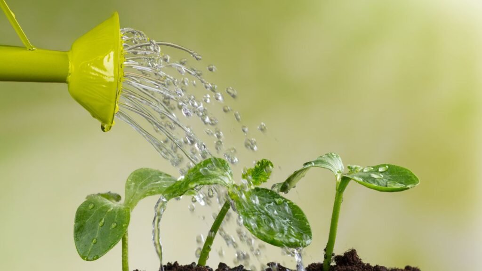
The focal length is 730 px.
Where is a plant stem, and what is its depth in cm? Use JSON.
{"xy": [213, 234], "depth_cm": 36.8}
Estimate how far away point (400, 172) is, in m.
0.37
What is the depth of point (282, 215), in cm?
34.8
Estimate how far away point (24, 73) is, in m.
0.35
